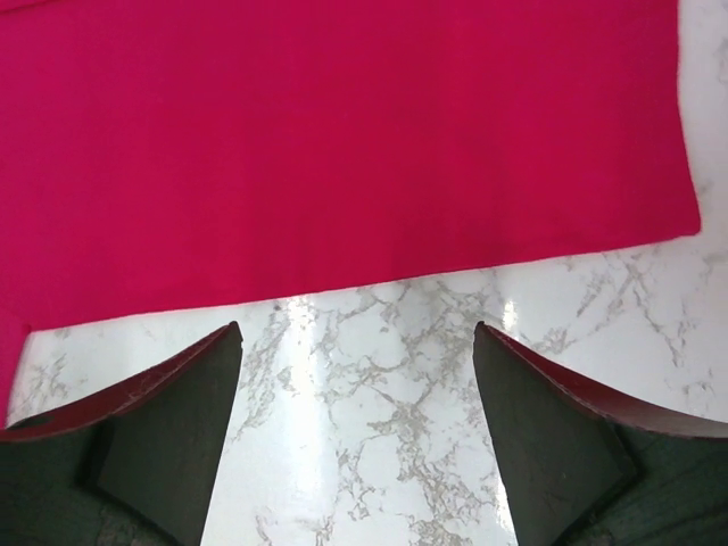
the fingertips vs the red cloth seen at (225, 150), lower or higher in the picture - Lower.
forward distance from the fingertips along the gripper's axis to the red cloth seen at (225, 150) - 15.1cm.
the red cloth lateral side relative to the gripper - Left.
